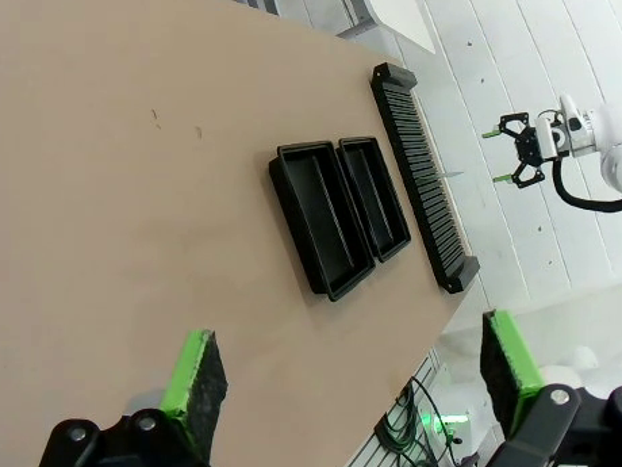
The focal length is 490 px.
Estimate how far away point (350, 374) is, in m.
0.579
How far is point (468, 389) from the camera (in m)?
1.056
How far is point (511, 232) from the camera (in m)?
2.070
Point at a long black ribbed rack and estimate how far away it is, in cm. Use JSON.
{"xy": [455, 268], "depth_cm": 99.2}
